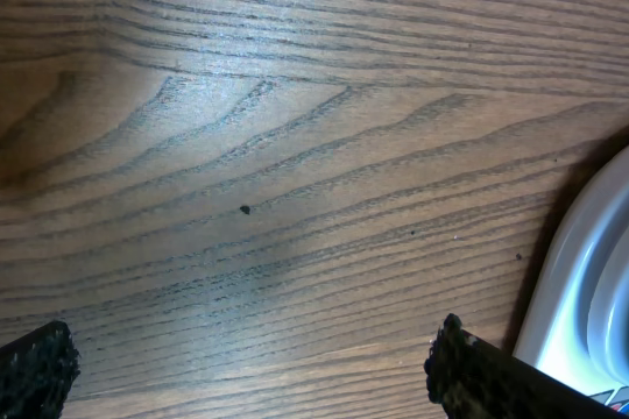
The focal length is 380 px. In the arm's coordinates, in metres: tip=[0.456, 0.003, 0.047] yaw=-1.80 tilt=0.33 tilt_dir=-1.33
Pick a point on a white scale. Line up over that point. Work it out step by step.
White scale: at (576, 332)
Going straight down, the gripper lands at: (216, 256)
Error right in the picture ≈ 0.189 m
Error up in the picture ≈ -0.060 m
Picture right, in the arm's axes = (cos(yaw), sin(yaw)) = (cos(-1.80), sin(-1.80)) = (-0.227, -0.974)
Picture up, in the arm's axes = (-sin(yaw), cos(yaw)) = (0.974, -0.227)
Move = error right × picture right + error up × picture up = 0.189 × (-0.227, -0.974) + (-0.060) × (0.974, -0.227) = (-0.101, -0.170) m
Target = tip + move = (0.456, 0.003) + (-0.101, -0.170) = (0.355, -0.167) m
Length of the move = √((-0.101)² + (-0.170)²) = 0.198 m
Lined up already (within 0.02 m)? 0.198 ≥ 0.02, so no
